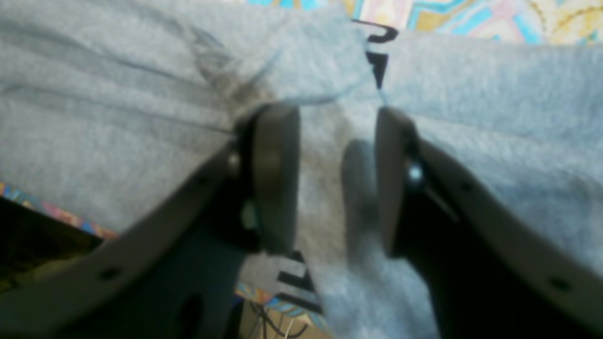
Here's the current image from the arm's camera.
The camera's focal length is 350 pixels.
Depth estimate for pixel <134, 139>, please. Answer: ~8.3 in
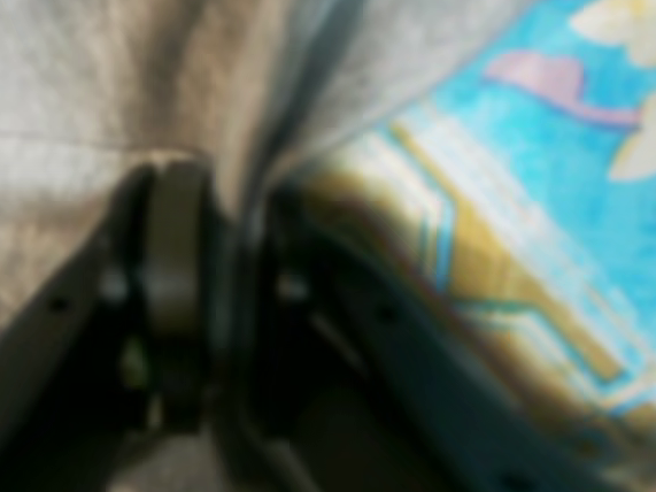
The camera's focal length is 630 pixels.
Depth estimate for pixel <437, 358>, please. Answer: ~3.0 in
